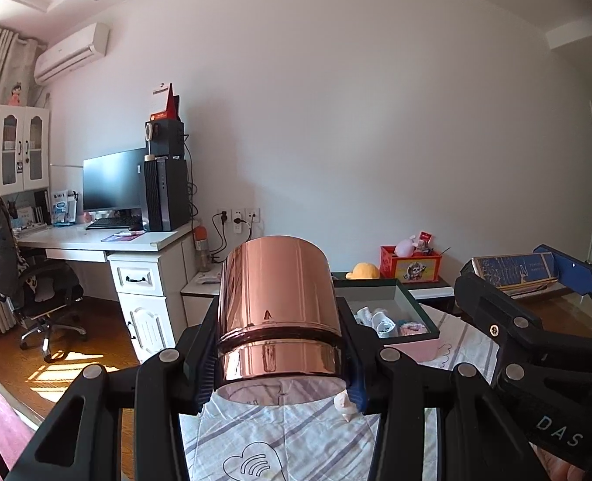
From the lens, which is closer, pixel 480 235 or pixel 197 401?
pixel 197 401

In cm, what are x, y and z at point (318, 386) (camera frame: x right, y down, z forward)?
(0.8, 4.8, 7.9)

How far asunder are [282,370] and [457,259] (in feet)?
6.313

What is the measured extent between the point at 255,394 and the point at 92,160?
1.885m

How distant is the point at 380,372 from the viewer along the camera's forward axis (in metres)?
0.071

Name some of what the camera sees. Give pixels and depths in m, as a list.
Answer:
- striped quilt [283,449]: 0.245 m
- rose-gold metal cup [278,318]: 0.080 m

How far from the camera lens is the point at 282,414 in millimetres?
303

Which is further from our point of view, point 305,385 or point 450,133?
point 450,133

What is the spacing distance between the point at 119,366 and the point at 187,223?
956 millimetres

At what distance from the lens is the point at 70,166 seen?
1492 mm

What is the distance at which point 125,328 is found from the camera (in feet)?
5.079

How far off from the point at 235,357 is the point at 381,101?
1675 millimetres

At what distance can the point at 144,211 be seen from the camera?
1.214m

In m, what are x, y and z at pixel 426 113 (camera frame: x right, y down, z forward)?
(0.836, -0.787, 1.411)

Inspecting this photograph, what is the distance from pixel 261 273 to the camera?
93 millimetres

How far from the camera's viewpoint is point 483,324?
91 millimetres

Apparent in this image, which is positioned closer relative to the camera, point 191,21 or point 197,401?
point 197,401

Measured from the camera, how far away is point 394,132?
1.448 meters
